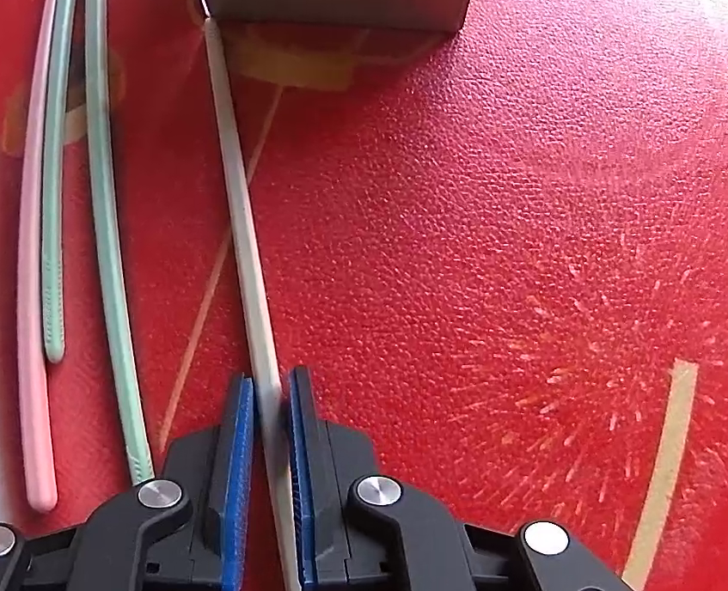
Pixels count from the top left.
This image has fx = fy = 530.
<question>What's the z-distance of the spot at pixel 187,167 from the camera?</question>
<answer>Approx. 14.0 cm</answer>
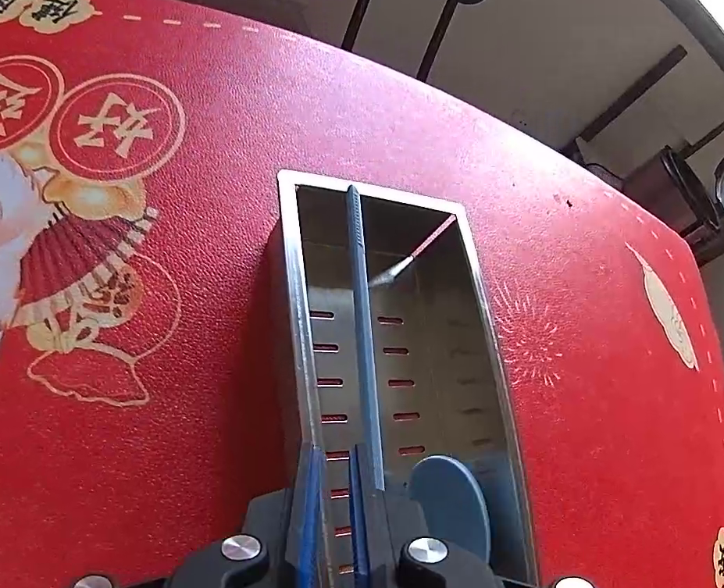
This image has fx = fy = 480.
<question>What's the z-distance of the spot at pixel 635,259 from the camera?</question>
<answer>Approx. 40.3 cm</answer>
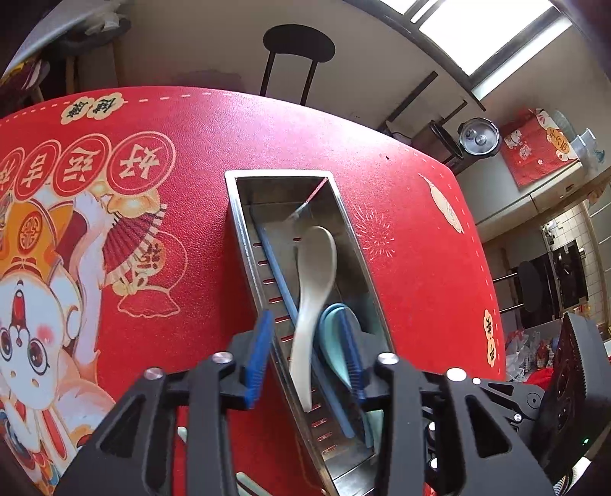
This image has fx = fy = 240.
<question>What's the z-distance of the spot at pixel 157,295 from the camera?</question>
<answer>Approx. 14.5 cm</answer>
